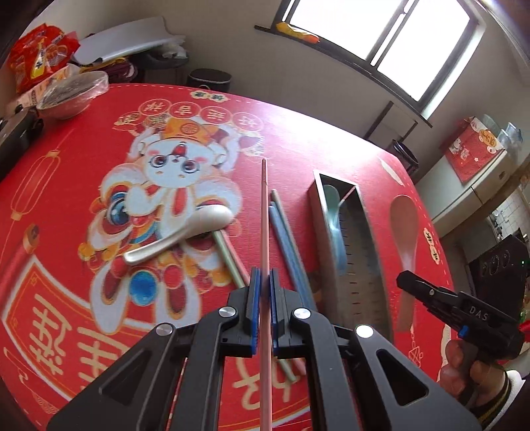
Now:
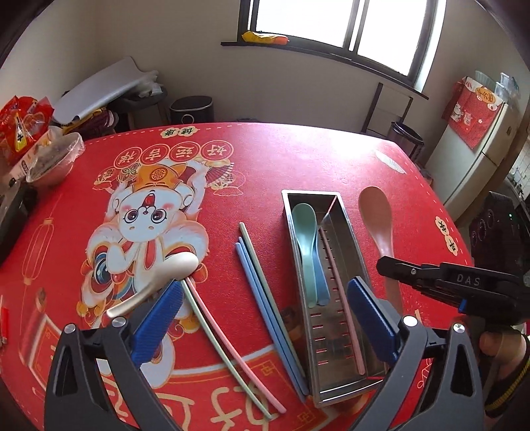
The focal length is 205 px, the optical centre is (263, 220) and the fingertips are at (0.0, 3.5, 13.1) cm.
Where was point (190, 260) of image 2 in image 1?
[225, 213]
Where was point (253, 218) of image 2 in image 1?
[283, 188]
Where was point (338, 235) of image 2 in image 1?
[354, 219]
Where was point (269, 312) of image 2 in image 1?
[298, 272]
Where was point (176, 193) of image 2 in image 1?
[209, 150]
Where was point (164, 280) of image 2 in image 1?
[196, 229]
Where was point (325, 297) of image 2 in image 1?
[343, 268]
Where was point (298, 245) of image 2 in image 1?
[327, 218]
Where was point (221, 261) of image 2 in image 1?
[253, 219]
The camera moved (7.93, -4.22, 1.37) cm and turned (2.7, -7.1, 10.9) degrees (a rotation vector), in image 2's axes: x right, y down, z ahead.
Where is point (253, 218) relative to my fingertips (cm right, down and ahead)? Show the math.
Match in image 1: (283, 188)
Lens distortion: small
Corrected for the turn = (283, 188) rotated by (-2.7, 7.1, -10.9) degrees = (303, 192)
Disparity in x = 303 - 253 = 50 px
Pixels from centre = 303 - 263 = 40 px
Depth = (focal length · move right - pixels from centre · move ahead) / disparity = (205 · 7.93 - 40 · 1.37) / 50 = (1625.65 - 54.8) / 50 = 1570.85 / 50 = 31.4 cm
Right of the camera = (x - centre x) · depth / focal length = (253 - 263) · 31.4 / 205 = -1.5 cm
Down from the camera = (y - centre y) · depth / focal length = (218 - 220) · 31.4 / 205 = -0.3 cm
Offset = (right, down, depth) - fingertips = (-1.5, -0.3, 31.4) - (0.0, 3.5, 13.1) = (-1.5, -3.8, 18.3) cm
Is that point where the fingertips would close? no
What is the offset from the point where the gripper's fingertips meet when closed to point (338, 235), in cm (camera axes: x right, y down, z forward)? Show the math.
Match in image 1: (354, 219)
Lens distortion: too large to triangulate
Depth ≈ 29.9 cm
Right of the camera ≈ 11.5 cm
Down from the camera ≈ 2.3 cm
Offset = (right, down, depth) - fingertips = (11.5, 2.3, 29.9) - (0.0, 3.5, 13.1) = (11.5, -1.2, 16.8) cm
Is that point where the fingertips would close? no
